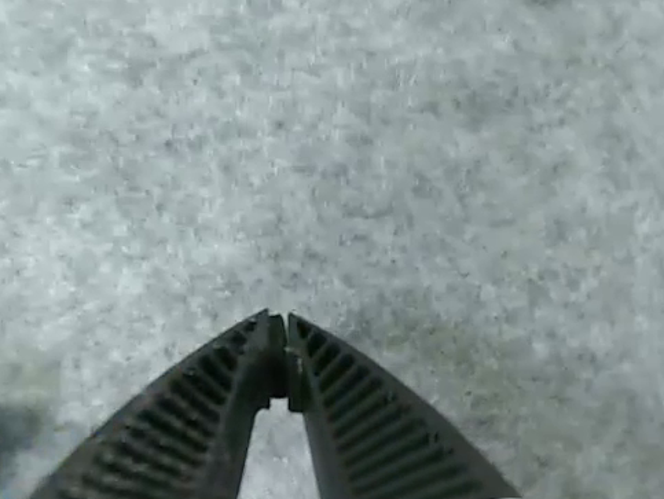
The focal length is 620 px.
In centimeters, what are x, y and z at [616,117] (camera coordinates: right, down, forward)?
(6.4, -3.0, 14.1)

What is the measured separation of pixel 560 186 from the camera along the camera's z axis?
14.0cm

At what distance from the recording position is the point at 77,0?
13.9 centimetres

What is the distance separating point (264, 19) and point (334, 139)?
0.102ft

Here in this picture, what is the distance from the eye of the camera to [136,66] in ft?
0.456

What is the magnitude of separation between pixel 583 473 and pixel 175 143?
4.55 inches

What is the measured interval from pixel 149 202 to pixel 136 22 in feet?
0.132

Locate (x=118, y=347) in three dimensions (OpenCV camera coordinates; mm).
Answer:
(-47, 22, 138)

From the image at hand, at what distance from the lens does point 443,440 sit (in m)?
0.095

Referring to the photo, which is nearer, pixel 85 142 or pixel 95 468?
pixel 95 468

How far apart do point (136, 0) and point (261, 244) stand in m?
0.061

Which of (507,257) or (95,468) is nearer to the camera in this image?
(95,468)

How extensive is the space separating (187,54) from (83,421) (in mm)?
84

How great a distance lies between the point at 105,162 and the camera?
0.139m

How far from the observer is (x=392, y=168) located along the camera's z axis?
14.0 cm

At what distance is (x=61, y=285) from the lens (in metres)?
0.138

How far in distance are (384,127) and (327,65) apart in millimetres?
19

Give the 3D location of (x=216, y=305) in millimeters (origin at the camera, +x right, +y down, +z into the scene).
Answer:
(-26, 12, 138)

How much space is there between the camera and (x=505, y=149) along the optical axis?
0.140 meters

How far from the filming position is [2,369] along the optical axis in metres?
0.138
